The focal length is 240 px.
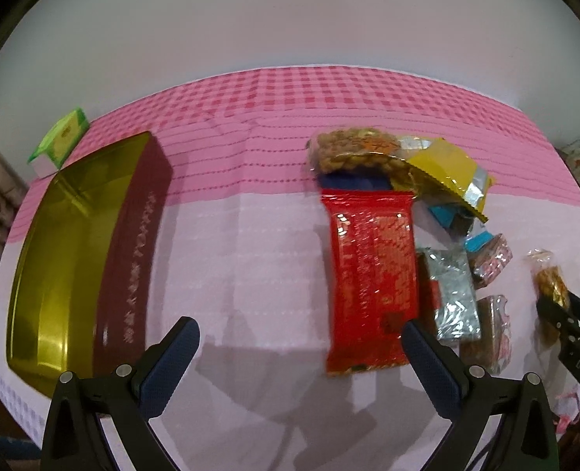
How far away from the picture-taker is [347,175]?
0.581ft

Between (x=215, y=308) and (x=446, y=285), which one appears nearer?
(x=446, y=285)

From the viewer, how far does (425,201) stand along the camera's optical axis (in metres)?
0.18

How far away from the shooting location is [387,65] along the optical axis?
1.082 ft

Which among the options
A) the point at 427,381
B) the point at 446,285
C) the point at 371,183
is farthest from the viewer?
the point at 371,183

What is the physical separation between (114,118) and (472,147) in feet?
1.91

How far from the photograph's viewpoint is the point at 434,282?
12.1 centimetres

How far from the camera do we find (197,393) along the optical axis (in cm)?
11.9

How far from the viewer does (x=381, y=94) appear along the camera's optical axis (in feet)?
0.91

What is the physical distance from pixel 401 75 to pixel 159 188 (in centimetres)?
42.2

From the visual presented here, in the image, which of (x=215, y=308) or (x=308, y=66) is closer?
(x=215, y=308)

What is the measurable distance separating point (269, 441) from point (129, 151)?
0.889 feet

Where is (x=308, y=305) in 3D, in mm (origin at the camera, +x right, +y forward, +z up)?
(11, 146, -44)

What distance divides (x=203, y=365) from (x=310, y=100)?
299 mm

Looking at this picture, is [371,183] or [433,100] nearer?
[371,183]

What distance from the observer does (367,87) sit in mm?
289

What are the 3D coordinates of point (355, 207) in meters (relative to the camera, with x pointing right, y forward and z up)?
(0.039, 0.139, 0.017)

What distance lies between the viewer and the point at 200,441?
101 mm

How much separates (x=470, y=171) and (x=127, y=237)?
9.95 inches

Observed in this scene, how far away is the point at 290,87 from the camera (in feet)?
0.96

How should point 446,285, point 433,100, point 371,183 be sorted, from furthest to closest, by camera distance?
point 433,100
point 371,183
point 446,285

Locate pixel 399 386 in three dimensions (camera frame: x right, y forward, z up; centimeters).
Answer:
(6.7, 11.4, -9.2)

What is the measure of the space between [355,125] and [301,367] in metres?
0.24
